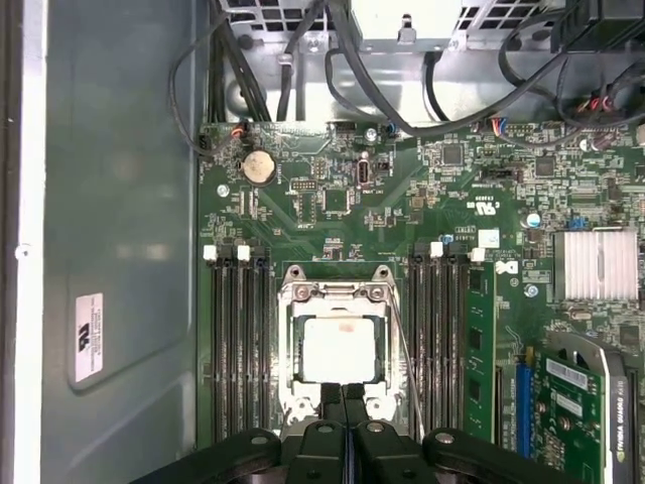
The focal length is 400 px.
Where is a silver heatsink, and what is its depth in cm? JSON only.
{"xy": [597, 262], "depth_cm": 23.9}
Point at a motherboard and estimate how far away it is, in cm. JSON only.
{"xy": [458, 272], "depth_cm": 24.7}
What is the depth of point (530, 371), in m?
0.237
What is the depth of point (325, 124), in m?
0.256
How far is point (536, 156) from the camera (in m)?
0.251
